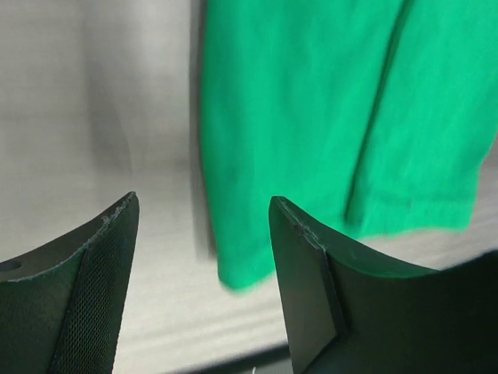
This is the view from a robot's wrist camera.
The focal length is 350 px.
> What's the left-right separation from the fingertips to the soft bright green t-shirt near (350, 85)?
74 millimeters to the right.
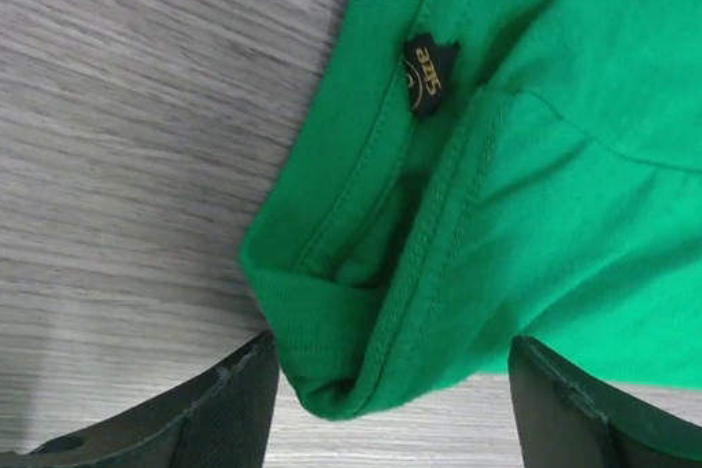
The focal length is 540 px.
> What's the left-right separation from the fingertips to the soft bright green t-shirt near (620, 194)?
68 millimeters to the right.
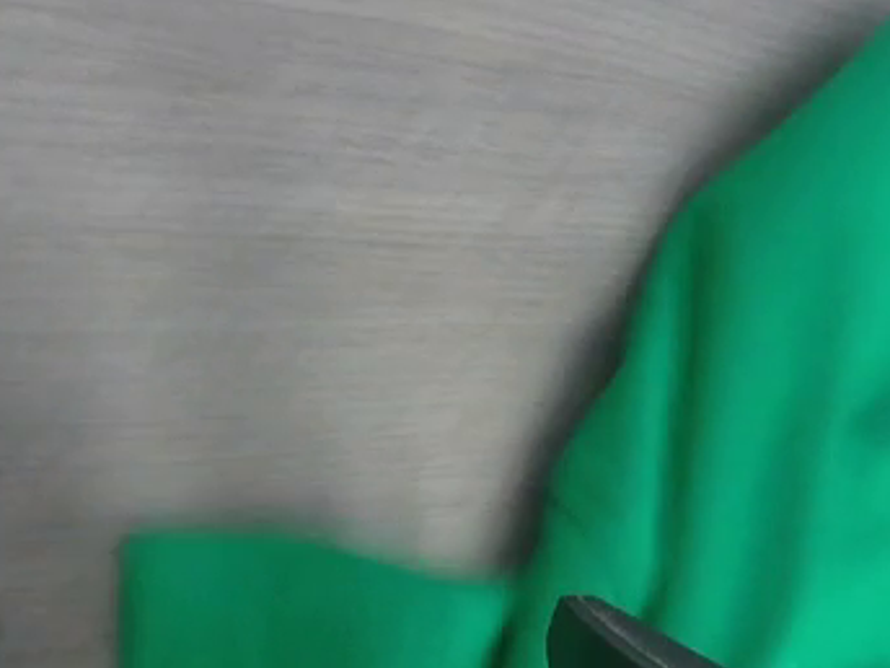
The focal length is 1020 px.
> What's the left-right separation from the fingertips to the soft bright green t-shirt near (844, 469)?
121 millimeters to the right.
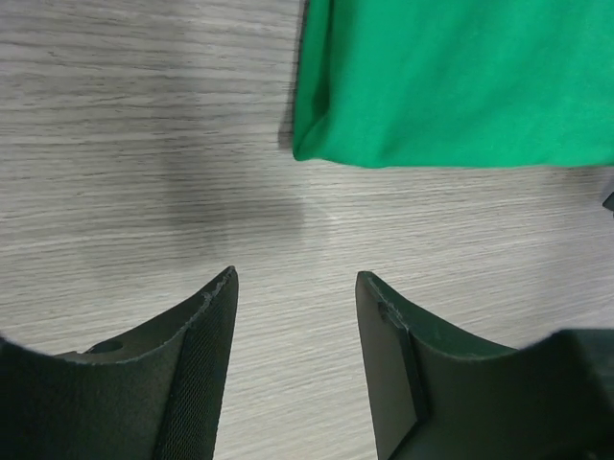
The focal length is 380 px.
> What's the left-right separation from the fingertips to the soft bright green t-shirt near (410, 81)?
44 millimeters to the right.
